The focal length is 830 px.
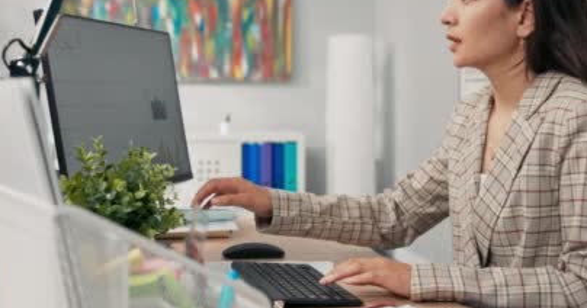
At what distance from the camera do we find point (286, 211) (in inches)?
58.6

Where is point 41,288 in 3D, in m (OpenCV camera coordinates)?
(-0.16, 0.08, 0.53)

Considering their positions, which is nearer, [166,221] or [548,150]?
[166,221]

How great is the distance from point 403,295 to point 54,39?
0.64 metres

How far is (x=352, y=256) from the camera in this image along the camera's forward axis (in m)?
1.47

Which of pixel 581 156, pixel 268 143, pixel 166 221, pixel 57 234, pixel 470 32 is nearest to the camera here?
pixel 57 234

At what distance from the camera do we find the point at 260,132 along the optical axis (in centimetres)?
455

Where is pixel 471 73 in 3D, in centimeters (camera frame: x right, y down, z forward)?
(72, -33, 332)

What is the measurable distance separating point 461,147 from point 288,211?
327 mm

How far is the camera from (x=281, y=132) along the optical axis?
456 cm

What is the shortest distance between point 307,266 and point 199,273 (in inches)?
32.4

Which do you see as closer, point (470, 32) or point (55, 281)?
point (55, 281)

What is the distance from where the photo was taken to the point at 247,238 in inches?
63.3

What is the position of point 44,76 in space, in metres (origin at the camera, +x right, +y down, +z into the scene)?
(-0.36, -0.11, 1.21)

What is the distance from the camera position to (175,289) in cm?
48

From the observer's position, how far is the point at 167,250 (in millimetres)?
442

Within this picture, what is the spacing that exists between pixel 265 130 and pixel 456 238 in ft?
11.5

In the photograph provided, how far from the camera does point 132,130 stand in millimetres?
1524

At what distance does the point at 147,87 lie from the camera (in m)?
1.62

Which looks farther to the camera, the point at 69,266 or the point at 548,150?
the point at 548,150

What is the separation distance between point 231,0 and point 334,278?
12.4 ft

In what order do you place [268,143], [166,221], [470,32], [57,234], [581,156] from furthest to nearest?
[268,143] → [470,32] → [581,156] → [166,221] → [57,234]

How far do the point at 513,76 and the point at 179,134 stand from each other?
0.71 meters
